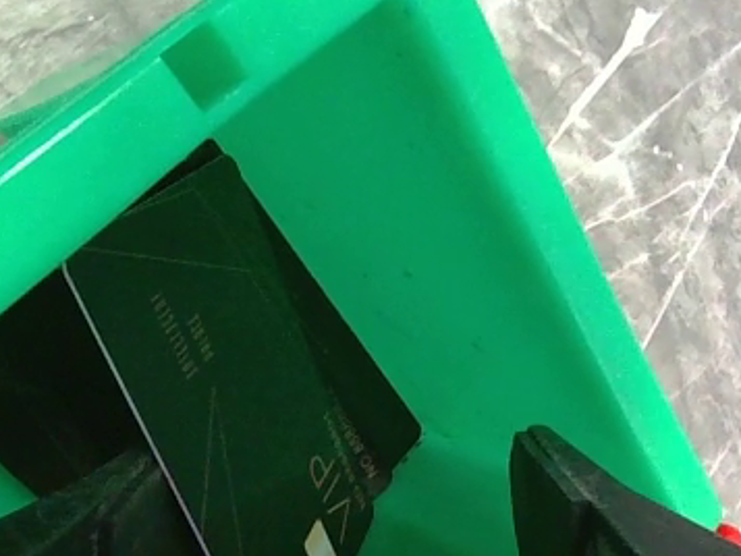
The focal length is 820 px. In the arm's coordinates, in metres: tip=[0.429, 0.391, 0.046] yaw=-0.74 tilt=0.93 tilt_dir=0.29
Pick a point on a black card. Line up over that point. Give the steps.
Black card: pixel (275, 422)
Going straight down, the gripper lands at: (277, 396)
Gap right in the image ≈ -0.013 m
Gap up in the image ≈ 0.001 m
Image right, in the arm's axes = (cos(yaw), sin(yaw)) = (cos(-0.74), sin(-0.74)) = (0.738, -0.674)
Image up, in the arm's axes = (-sin(yaw), cos(yaw)) = (0.674, 0.738)
Move = gap right · image right + gap up · image up = -0.013 · (0.738, -0.674) + 0.001 · (0.674, 0.738) = (-0.009, 0.010) m
Target = tip + move = (0.429, 0.391) + (-0.009, 0.010) = (0.420, 0.401) m
Distance to move = √((-0.009)² + 0.010²) = 0.013 m
Lined up before the move (within 0.02 m)? 0.013 < 0.02, so yes
